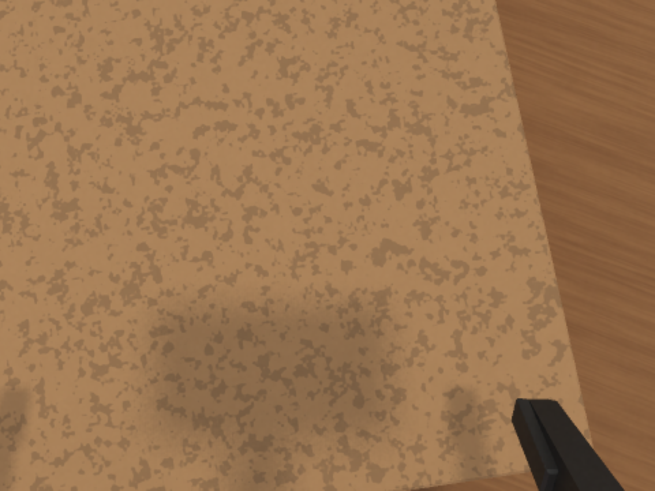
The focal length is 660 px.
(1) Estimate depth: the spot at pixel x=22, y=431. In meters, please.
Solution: 0.165 m
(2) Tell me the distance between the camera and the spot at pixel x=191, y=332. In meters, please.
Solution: 0.171 m
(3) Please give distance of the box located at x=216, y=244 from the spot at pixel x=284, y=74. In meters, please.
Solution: 0.052 m
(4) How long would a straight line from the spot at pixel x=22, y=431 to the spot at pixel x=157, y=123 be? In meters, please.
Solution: 0.089 m
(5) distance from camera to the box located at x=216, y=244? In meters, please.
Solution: 0.175 m
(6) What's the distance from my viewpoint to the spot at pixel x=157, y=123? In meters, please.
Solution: 0.180 m
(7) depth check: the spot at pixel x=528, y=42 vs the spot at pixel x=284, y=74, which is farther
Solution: the spot at pixel x=528, y=42
